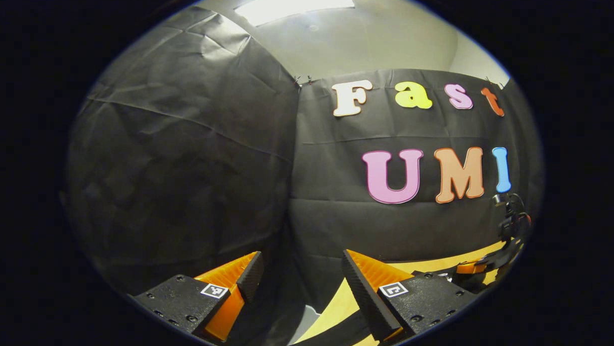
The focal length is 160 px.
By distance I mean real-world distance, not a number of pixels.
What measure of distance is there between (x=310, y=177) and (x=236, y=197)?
52.1cm

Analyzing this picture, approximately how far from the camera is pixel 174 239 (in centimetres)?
22.6

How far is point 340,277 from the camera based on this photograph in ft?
2.335

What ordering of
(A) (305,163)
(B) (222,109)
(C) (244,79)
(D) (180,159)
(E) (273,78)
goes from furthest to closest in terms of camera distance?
(A) (305,163), (E) (273,78), (C) (244,79), (B) (222,109), (D) (180,159)

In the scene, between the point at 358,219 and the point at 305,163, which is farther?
the point at 305,163

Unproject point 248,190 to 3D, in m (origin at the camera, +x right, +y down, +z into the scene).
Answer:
(-0.204, 0.069, 0.529)

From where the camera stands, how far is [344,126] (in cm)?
88.2

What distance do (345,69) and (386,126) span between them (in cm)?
86.6

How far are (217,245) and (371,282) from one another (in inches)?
16.31

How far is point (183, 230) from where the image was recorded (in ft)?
0.848

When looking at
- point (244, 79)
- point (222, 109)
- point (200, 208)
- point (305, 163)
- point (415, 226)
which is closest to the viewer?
point (200, 208)

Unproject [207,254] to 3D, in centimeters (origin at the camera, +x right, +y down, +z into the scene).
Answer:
(-25.5, 23.7, 29.8)

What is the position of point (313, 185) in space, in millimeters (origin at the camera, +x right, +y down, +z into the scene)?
(35, 80, 902)

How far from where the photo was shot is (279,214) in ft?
2.420

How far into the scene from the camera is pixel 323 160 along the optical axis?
2.984 ft

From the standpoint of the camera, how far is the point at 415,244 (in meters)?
0.573

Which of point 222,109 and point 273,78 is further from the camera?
point 273,78

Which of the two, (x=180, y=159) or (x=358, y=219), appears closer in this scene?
(x=180, y=159)

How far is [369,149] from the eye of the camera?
79.4cm

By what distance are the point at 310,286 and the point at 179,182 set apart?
3.273 ft

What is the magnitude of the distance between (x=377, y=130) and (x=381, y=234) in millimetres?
619

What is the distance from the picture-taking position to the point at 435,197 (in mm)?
578

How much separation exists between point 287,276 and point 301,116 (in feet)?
3.821
